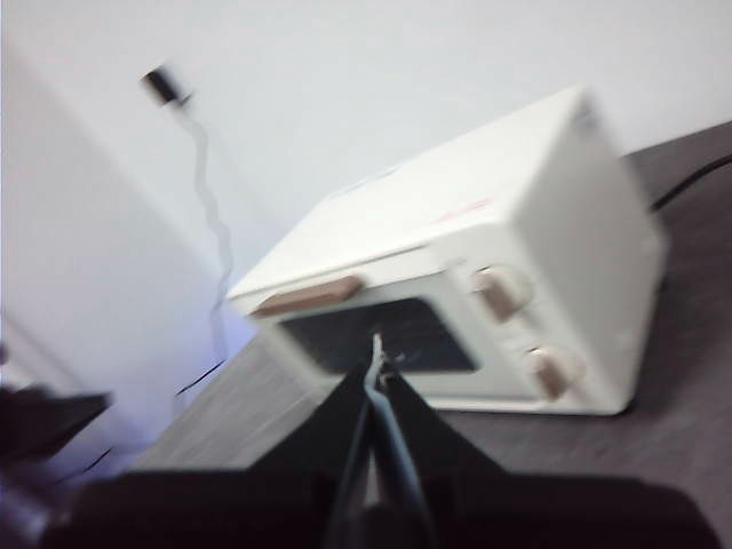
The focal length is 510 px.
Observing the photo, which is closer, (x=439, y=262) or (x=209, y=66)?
(x=439, y=262)

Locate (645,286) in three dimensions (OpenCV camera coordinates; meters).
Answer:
(0.221, 0.011, 0.423)

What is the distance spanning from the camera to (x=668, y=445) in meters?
0.356

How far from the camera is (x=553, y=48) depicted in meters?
0.714

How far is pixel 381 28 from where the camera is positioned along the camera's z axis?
2.698 feet

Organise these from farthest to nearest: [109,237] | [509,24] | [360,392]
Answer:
[109,237]
[509,24]
[360,392]

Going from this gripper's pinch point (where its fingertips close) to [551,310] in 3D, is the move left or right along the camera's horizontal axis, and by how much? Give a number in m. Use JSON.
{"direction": "right", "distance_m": 0.114}

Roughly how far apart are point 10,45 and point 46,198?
45.3 cm

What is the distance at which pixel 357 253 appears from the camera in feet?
1.353

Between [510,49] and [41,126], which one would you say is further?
[41,126]

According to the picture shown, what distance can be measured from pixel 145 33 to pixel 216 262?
0.642 m

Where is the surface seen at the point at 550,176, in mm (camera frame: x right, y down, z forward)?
(120, -66, 353)

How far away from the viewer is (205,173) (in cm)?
130.0

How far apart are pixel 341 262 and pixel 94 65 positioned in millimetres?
1203

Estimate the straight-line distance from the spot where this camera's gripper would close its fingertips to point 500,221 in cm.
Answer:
20.1

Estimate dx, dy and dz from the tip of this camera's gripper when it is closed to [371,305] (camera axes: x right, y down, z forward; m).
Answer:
(-0.003, 0.002, 0.301)

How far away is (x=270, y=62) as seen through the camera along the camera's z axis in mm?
978

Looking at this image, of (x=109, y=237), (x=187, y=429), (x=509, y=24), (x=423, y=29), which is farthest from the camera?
(x=109, y=237)

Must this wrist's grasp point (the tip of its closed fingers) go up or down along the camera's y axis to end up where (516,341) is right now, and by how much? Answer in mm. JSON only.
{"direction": "down", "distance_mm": 23}

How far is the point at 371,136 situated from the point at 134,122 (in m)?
0.746

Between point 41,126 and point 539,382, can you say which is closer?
point 539,382

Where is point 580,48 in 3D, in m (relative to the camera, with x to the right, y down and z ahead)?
(0.276, -0.302, 0.696)

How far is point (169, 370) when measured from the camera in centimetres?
151.1

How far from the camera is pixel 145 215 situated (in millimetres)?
1469

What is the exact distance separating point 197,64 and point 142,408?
0.952 metres

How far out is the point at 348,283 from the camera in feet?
1.346

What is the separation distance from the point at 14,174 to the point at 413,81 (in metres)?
1.084
